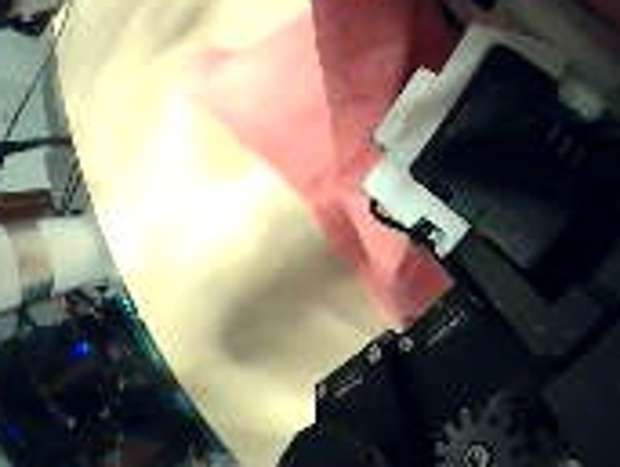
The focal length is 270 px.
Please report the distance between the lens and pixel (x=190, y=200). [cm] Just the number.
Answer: 24.4
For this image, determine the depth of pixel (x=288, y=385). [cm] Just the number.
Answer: 25.5
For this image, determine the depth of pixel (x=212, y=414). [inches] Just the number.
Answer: 11.7
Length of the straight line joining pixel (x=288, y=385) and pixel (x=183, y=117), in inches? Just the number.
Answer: 11.1
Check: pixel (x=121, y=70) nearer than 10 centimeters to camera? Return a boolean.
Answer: False
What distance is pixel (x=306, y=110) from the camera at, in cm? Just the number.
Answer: 16.7
